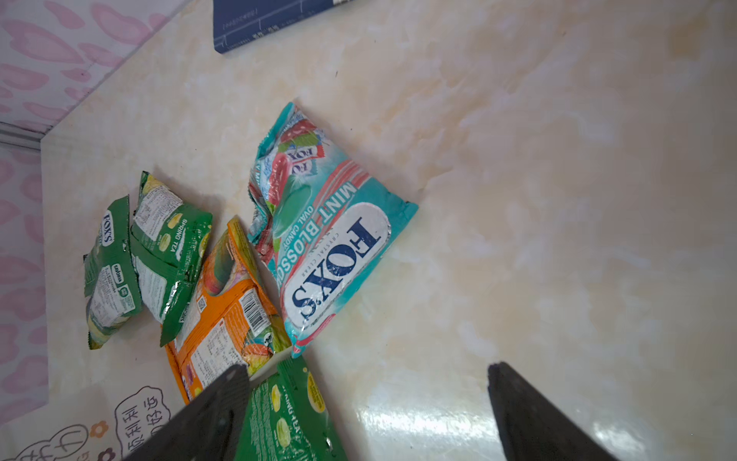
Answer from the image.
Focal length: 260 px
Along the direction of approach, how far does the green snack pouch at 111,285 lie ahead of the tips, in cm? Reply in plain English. 18 centimetres along the approach axis.
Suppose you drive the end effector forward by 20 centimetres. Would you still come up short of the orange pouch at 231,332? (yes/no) no
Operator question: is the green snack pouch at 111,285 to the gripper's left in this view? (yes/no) yes
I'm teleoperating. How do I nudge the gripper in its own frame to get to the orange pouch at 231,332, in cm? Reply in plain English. It's 11 centimetres left, 9 centimetres down and 10 centimetres forward in the gripper's frame.
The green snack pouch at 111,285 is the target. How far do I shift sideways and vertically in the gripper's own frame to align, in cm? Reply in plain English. Go 29 centimetres left and 10 centimetres down.
